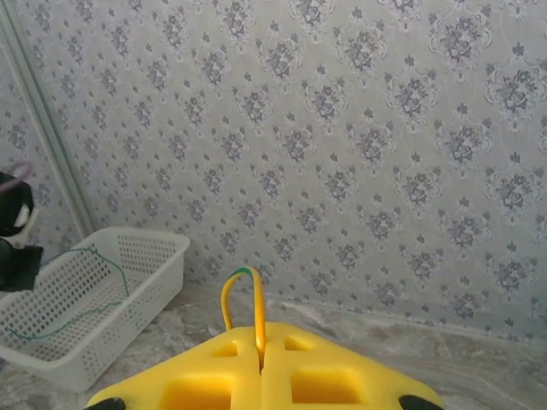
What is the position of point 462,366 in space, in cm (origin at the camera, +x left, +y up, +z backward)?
(-25.8, -22.1, -62.9)

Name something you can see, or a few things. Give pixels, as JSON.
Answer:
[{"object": "yellow cable", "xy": [224, 299]}]

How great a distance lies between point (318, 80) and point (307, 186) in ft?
0.56

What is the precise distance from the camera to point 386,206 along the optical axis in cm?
65.5

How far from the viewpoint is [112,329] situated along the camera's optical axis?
706 millimetres

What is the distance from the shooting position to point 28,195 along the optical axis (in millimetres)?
580

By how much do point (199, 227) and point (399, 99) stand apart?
45.7cm

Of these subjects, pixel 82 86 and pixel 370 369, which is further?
pixel 82 86

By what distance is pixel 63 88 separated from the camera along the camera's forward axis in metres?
0.84

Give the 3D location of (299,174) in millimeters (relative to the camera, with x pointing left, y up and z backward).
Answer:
(-40, 48, -694)

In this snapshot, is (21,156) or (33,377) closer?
(33,377)

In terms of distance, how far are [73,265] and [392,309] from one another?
632 mm

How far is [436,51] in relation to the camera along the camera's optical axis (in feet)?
1.71

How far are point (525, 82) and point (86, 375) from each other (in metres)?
0.72

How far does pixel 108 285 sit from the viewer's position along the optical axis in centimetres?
95.4

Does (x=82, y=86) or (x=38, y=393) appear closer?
(x=38, y=393)

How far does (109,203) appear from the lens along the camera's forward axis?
37.49 inches

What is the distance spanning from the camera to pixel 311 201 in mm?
710
